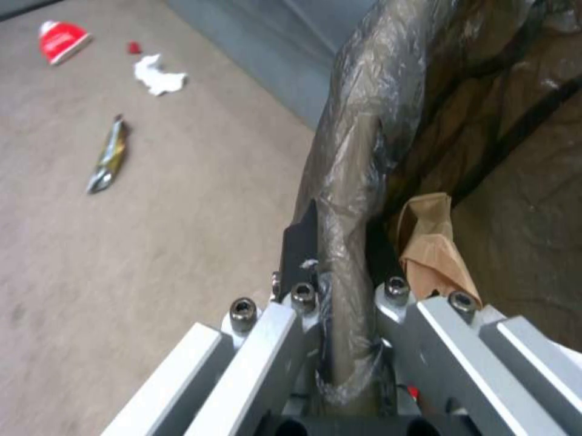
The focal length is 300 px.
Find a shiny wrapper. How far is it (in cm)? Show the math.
Location: (110, 155)
Endpoints: (98, 191), (125, 122)
Apparent size = √((125 - 98)² + (191 - 122)²) = 74 px
Actual size ≈ 18.7 cm
Distance from the camera = focal length · actual size / apparent size = 300 · 18.7 / 74 = 75.8 cm
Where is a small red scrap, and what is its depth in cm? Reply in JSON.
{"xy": [134, 47], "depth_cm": 106.9}
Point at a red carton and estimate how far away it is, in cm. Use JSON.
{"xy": [60, 39], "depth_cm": 104.5}
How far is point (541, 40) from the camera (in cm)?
16.8
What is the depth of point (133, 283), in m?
0.580
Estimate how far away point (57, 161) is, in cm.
77.5
